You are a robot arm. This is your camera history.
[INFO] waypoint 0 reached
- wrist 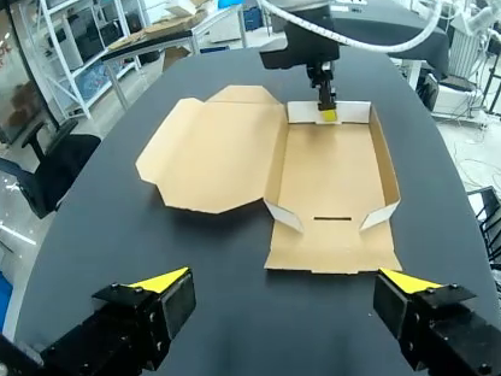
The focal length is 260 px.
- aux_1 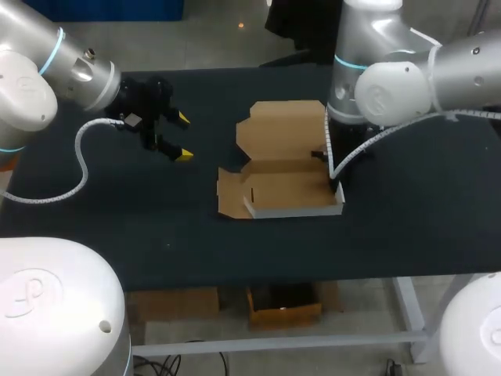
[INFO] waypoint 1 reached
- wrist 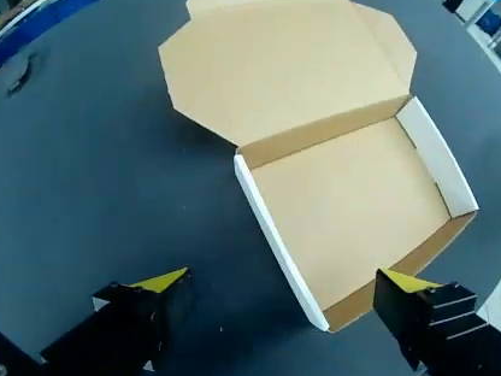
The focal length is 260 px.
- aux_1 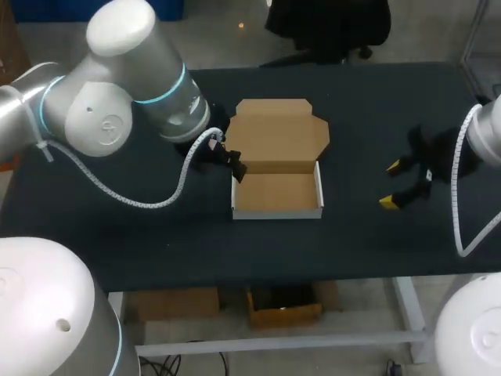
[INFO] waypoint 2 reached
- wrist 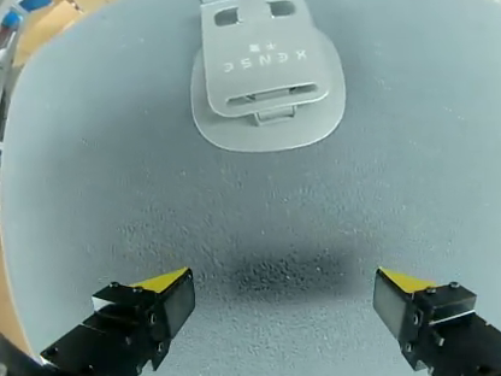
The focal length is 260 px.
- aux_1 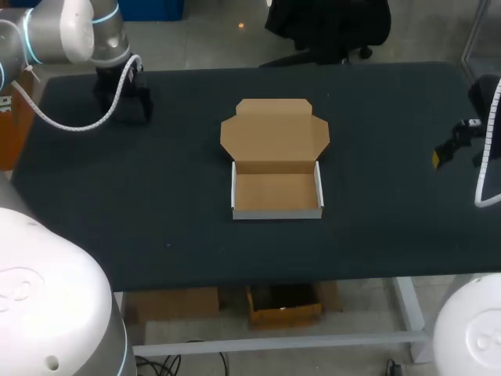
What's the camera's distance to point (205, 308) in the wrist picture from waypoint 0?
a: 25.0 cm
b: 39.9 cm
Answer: a
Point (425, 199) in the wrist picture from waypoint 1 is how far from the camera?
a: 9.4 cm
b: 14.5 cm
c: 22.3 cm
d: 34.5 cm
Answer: c
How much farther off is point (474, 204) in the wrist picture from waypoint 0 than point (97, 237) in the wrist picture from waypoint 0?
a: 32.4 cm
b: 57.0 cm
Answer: b
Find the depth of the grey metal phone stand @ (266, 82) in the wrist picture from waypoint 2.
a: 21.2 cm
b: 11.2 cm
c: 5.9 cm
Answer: b
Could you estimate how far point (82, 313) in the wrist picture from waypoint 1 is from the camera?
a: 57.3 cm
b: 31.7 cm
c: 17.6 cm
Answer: c
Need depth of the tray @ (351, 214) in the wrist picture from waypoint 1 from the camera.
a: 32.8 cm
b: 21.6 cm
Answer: b
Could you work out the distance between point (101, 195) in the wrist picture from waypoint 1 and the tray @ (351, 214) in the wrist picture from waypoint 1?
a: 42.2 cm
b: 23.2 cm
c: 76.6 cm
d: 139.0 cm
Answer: b
